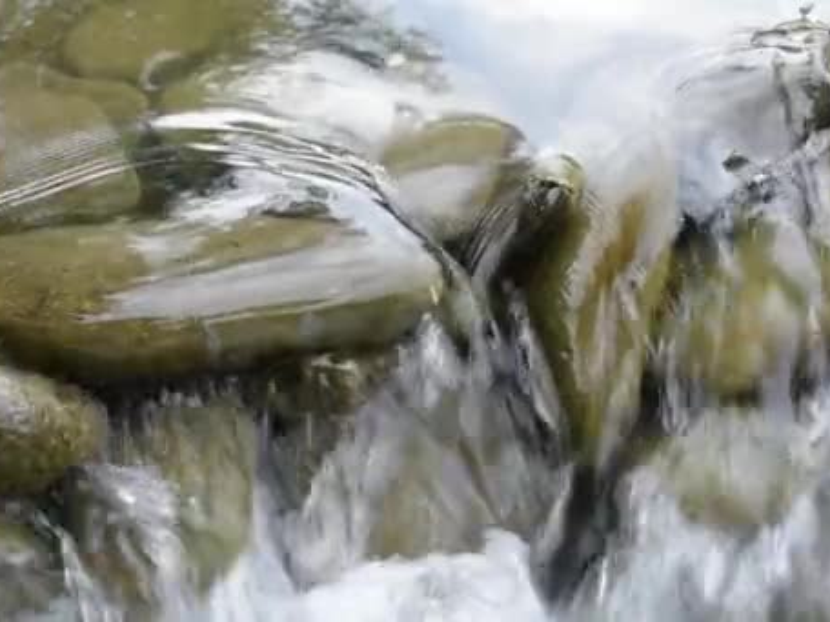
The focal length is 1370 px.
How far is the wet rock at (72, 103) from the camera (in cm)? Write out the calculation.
Edge pixels: (0, 84), (144, 114)
True size ≈ 36.8 cm
Size in the image = √((144 - 0)² + (114 - 84)²) = 147 px
Distance = focal length · true size / size in the image = 1370 · 36.8 / 147 = 343.0 cm
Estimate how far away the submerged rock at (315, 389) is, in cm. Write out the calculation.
Edge pixels: (250, 389), (385, 374)
True size ≈ 28.3 cm
Size in the image = √((385 - 250)² + (389 - 374)²) = 136 px
Distance = focal length · true size / size in the image = 1370 · 28.3 / 136 = 285.1 cm
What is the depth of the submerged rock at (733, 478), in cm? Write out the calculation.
Edge pixels: (644, 462), (800, 461)
True size ≈ 35.3 cm
Size in the image = √((800 - 644)² + (462 - 461)²) = 156 px
Distance = focal length · true size / size in the image = 1370 · 35.3 / 156 = 310.0 cm
